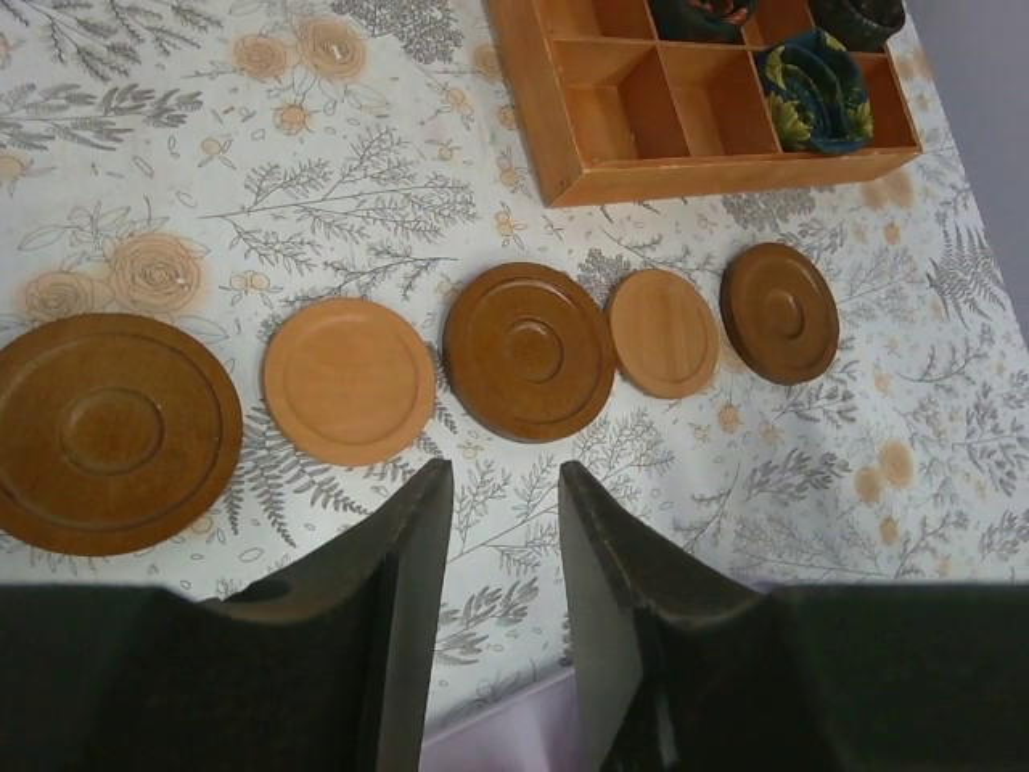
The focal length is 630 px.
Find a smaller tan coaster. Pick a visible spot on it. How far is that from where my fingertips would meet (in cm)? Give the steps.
Where the fingertips would meet: pixel (503, 473), depth: about 14.9 cm
Smaller tan coaster: pixel (348, 369), depth: about 32.9 cm
Forward = object depth - fingertip depth = 32.9 - 14.9 = 18.0 cm
Right of the fingertips: about -8.6 cm
Down from the fingertips: about -3.2 cm
Total distance = sqrt(forward^2 + right^2 + down^2) = sqrt(18.0^2 + (-8.6)^2 + (-3.2)^2) = 20.2 cm
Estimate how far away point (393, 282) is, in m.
0.35
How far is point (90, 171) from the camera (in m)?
0.30
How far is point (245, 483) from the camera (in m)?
0.30
